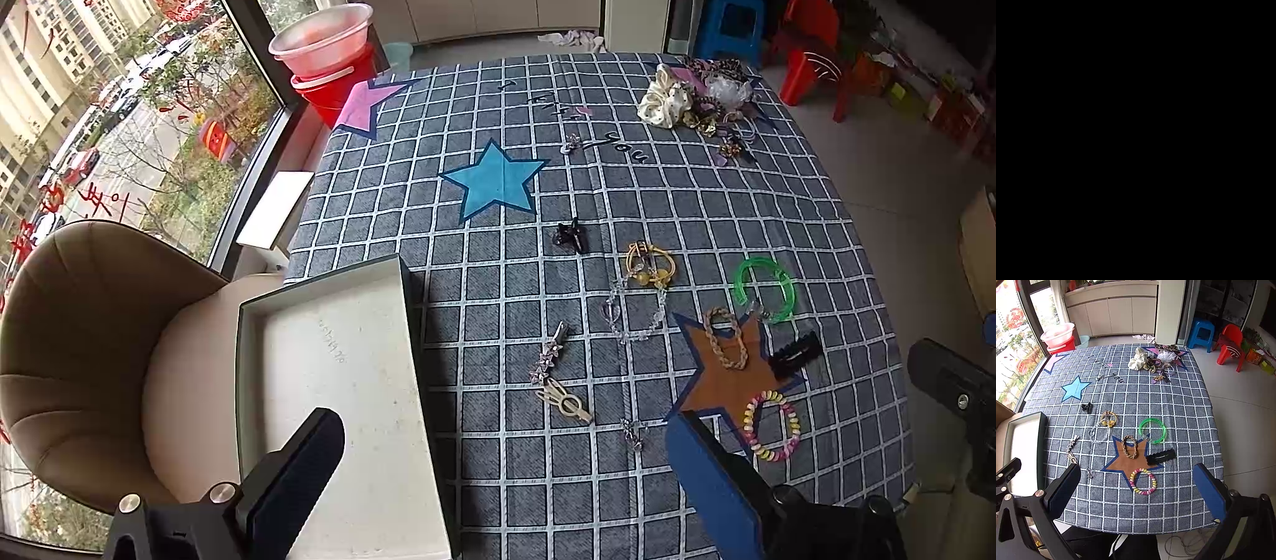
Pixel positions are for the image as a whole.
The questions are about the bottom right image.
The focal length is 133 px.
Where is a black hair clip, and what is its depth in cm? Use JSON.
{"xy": [1161, 456], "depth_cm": 35.3}
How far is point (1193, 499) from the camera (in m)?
0.301
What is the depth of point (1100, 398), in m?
0.437
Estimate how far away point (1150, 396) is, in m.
0.438
